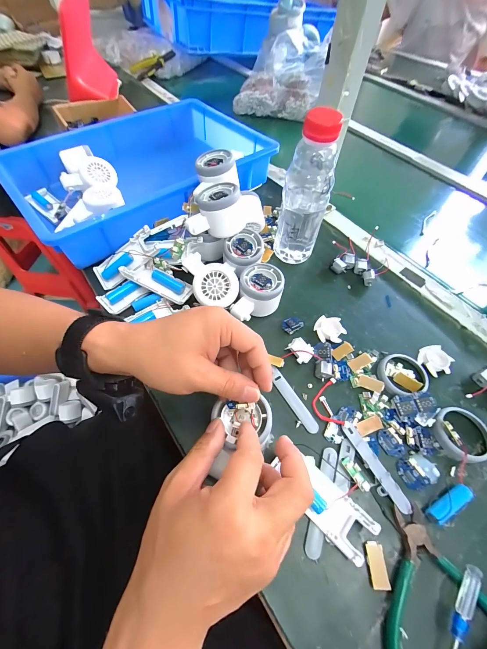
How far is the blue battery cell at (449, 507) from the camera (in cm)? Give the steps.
Opposite edges: (431, 521), (468, 487)
Physical span ~ 5.0 cm
Apparent span = sqrt((468 - 431)**2 + (521 - 487)**2) = 50 px
Focal length ~ 260 px
Depth = focal length * physical span / apparent span = 260 * 5.0 / 50 = 26.0 cm
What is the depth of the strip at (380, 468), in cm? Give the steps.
Opposite edges: (344, 423), (410, 514)
Physical span ~ 11.8 cm
Apparent span = sqrt((410 - 344)**2 + (514 - 423)**2) = 112 px
Depth = focal length * physical span / apparent span = 260 * 11.8 / 112 = 27.4 cm
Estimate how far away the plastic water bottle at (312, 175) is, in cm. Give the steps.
Opposite edges: (324, 107), (292, 264)
Physical span ~ 22.2 cm
Apparent span = sqrt((324 - 292)**2 + (264 - 107)**2) = 160 px
Depth = focal length * physical span / apparent span = 260 * 22.2 / 160 = 36.1 cm
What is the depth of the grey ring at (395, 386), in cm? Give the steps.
Opposite edges: (376, 375), (428, 375)
Physical span ~ 6.5 cm
Apparent span = 428 - 376 = 52 px
Depth = focal length * physical span / apparent span = 260 * 6.5 / 52 = 32.5 cm
